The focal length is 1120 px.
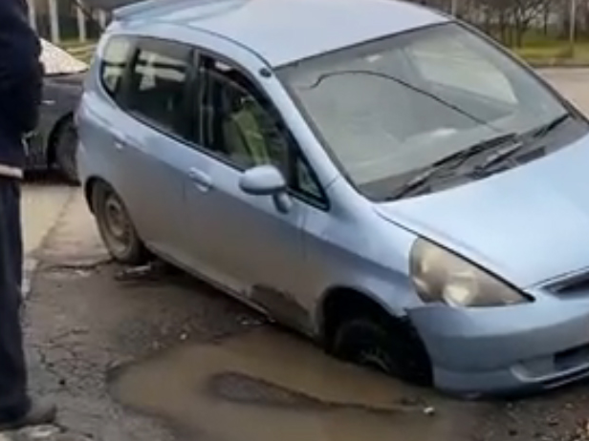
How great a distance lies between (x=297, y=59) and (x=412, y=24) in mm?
845

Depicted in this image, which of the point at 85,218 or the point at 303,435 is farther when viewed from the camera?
the point at 85,218

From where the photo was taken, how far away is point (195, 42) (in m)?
6.18

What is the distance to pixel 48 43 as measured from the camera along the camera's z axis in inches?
466

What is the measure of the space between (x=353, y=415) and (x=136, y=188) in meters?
2.53

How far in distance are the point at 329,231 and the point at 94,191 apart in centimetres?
286

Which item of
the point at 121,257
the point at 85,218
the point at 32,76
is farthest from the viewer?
the point at 85,218

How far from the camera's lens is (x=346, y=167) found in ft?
16.6

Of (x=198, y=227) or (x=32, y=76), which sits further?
(x=198, y=227)

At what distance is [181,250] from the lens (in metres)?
6.31

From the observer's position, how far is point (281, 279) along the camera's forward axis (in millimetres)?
5335

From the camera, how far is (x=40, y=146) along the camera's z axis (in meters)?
11.0

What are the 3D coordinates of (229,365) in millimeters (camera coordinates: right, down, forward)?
(-305, 690, 5376)

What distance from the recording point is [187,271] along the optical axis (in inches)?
251

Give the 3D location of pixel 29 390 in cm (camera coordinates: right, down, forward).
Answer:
(-116, 75, 500)

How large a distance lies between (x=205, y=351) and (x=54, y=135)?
232 inches

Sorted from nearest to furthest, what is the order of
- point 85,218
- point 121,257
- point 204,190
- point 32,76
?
point 32,76 < point 204,190 < point 121,257 < point 85,218

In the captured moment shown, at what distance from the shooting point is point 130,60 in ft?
22.6

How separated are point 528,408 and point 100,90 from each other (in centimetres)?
374

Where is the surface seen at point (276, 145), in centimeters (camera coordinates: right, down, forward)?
(-8, -36, 534)

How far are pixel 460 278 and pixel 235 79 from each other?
1828 millimetres

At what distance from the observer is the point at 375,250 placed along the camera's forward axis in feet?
15.4

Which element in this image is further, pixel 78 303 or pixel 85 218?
pixel 85 218
